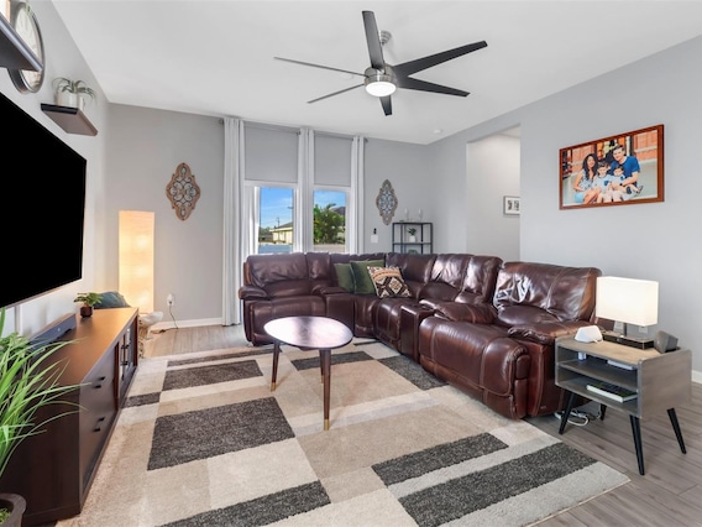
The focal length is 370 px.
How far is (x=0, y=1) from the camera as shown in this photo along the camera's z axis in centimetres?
156

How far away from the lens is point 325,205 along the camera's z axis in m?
6.00

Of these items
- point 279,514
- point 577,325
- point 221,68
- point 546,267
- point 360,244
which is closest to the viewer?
point 279,514

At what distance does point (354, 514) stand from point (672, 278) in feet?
11.1

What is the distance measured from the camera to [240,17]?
284 cm

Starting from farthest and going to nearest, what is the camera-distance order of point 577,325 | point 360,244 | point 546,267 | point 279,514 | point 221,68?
1. point 360,244
2. point 221,68
3. point 546,267
4. point 577,325
5. point 279,514

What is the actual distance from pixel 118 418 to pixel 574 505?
260 centimetres

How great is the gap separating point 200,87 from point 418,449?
4.19m

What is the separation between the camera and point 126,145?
4780mm

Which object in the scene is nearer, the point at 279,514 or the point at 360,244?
the point at 279,514

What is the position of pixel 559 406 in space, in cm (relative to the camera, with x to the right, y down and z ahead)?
(137, 94, 241)

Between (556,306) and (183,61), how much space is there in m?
3.96

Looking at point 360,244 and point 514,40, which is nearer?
point 514,40

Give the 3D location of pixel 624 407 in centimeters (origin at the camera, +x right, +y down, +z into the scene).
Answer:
(143, 75, 191)

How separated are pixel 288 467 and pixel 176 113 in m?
4.79

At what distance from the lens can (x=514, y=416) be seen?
7.62 ft

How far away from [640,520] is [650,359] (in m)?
0.75

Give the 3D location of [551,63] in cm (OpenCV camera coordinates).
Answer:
(194, -192, 353)

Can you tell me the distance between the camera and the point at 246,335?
4174mm

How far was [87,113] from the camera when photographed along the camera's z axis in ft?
11.8

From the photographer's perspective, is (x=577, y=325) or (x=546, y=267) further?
(x=546, y=267)

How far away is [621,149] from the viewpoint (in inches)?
140

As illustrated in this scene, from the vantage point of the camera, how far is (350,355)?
3.71m
